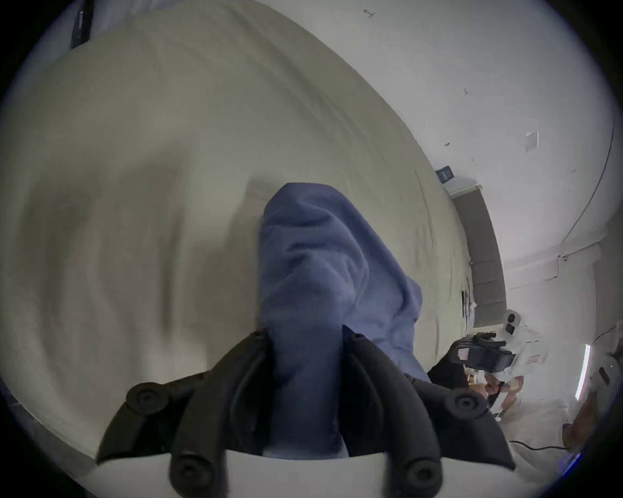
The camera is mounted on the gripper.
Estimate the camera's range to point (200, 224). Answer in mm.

111 millimetres

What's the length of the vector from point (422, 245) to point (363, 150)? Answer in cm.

25.0 centimetres

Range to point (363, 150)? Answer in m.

0.295 metres

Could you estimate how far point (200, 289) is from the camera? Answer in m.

0.104 metres

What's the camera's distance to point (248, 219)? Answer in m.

0.135 metres

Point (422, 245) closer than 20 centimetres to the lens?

No

